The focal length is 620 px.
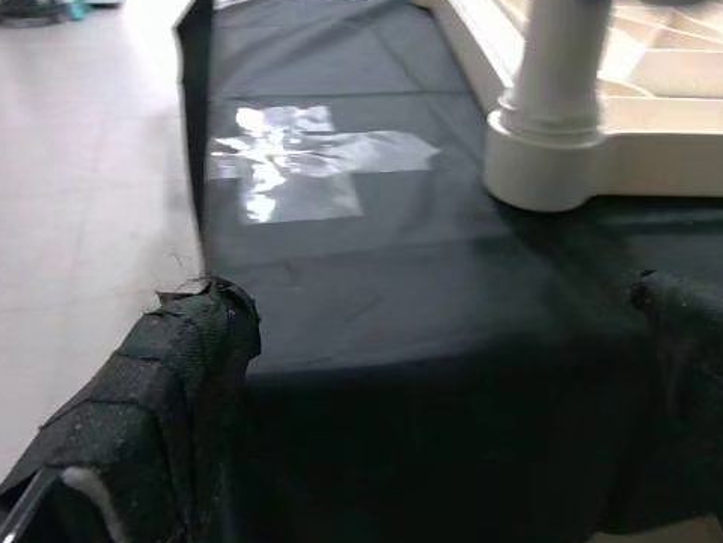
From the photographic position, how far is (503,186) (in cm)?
29.2

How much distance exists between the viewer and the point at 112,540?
2.56 inches

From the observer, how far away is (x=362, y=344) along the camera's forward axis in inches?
8.27

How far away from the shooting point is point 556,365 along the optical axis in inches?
8.20

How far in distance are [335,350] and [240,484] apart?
5.2cm

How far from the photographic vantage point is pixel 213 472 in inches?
3.42

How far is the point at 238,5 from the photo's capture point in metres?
0.636

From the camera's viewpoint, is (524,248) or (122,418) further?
(524,248)

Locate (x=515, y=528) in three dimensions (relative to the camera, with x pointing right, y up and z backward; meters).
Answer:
(0.059, -0.099, -0.235)

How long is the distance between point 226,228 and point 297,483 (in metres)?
0.118

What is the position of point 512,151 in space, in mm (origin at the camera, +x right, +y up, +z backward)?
(71, 56, -278)

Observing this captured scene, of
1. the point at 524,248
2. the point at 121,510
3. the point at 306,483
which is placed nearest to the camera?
the point at 121,510

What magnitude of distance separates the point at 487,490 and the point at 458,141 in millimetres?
211

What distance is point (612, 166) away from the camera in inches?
11.43

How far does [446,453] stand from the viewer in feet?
0.693

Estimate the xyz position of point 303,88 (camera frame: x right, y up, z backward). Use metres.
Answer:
(-0.041, 0.131, -0.433)

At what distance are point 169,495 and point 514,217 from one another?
23.8 centimetres

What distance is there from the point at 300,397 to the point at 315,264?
2.71 inches

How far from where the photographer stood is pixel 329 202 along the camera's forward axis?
0.964ft

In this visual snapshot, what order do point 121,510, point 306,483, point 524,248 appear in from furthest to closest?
point 524,248 > point 306,483 > point 121,510

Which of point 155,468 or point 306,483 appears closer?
point 155,468

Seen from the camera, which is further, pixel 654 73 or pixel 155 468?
pixel 654 73
